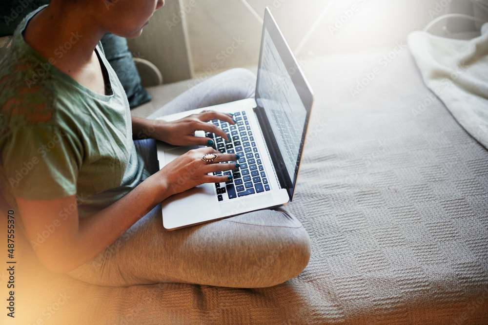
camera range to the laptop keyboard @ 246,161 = 28 inches
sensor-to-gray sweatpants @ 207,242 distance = 23 inches
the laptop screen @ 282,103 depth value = 26 inches
